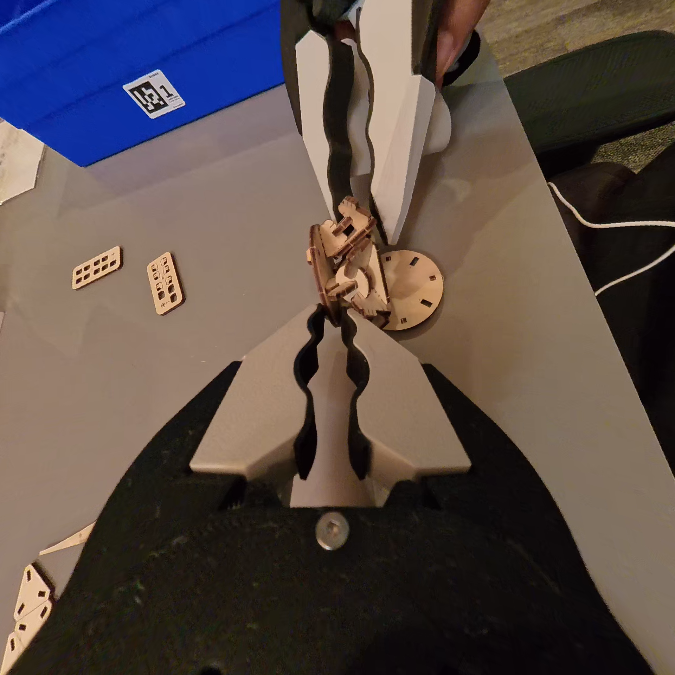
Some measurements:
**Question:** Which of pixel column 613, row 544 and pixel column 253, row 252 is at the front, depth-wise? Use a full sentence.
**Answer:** Between pixel column 253, row 252 and pixel column 613, row 544, the nearer to the camera turns out to be pixel column 613, row 544.

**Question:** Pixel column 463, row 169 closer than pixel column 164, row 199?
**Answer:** yes

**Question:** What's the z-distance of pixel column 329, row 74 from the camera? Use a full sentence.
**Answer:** From where the picture was taken, pixel column 329, row 74 is about 135 millimetres away.

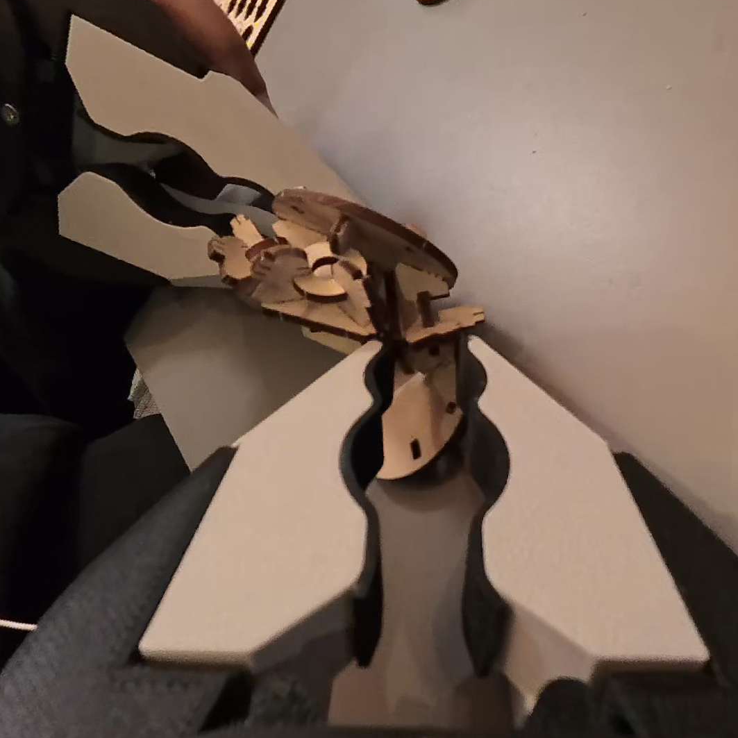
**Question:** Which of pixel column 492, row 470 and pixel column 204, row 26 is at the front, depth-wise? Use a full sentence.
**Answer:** Between pixel column 204, row 26 and pixel column 492, row 470, the nearer to the camera turns out to be pixel column 492, row 470.

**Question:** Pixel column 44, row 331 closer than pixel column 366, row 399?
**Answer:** no

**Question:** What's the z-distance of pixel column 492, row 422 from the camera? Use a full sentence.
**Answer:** From where the picture was taken, pixel column 492, row 422 is about 99 millimetres away.

